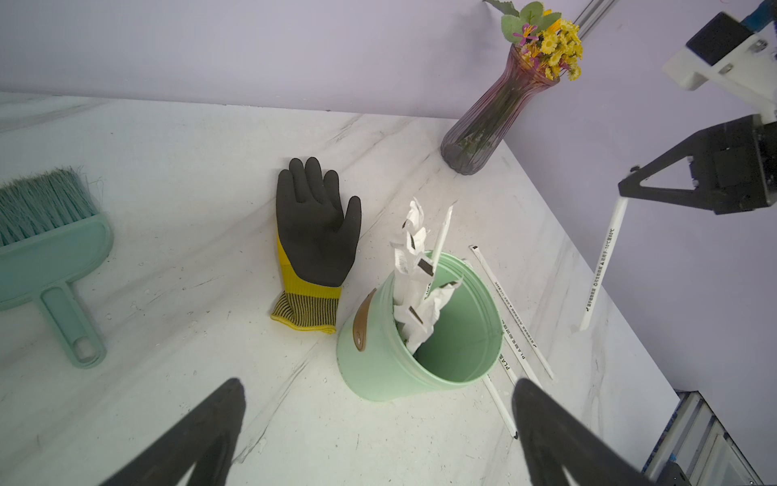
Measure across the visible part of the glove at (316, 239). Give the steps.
Real size ≈ 21.9 cm
Edges: (313, 330), (320, 169)
Apparent size = √((320 − 313)² + (330 − 169)²) = 161 px
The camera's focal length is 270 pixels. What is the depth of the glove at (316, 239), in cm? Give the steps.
Distance from the camera = focal length × real size / apparent size = 270 × 21.9 / 161 = 36.7 cm
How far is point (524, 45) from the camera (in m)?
0.417
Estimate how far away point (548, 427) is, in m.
0.078
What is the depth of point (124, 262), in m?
0.281
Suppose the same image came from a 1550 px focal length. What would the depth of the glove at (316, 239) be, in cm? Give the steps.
Distance from the camera = focal length × real size / apparent size = 1550 × 21.9 / 161 = 210.8 cm
